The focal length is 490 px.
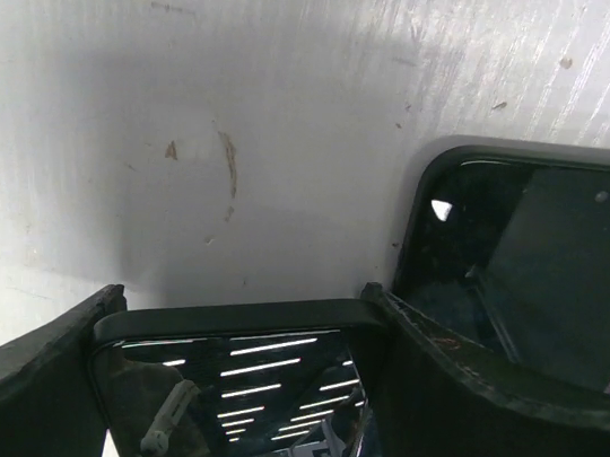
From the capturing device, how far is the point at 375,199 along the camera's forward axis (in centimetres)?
14.1

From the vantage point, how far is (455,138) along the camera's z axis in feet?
0.44

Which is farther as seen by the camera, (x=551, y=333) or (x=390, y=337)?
(x=551, y=333)

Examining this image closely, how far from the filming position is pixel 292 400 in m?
0.13

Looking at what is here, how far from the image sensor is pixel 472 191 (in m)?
0.13

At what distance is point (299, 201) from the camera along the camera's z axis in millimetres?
141

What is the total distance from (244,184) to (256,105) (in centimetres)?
2.3

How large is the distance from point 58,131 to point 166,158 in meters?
0.03

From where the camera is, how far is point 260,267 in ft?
0.49

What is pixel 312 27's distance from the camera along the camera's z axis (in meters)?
0.12

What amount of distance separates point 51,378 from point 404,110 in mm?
102

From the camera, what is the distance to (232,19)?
11.9cm

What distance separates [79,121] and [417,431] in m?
0.11

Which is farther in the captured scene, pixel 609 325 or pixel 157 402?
pixel 609 325

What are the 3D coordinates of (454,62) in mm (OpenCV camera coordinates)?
(36, -41, 125)

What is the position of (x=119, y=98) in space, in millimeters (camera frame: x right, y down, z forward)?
(-50, -35, 127)

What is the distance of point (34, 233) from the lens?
144 millimetres

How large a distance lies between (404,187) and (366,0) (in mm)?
49

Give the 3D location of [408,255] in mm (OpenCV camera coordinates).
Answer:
(29, 8, 143)

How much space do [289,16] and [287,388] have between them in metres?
0.09

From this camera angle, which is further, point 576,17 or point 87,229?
point 87,229
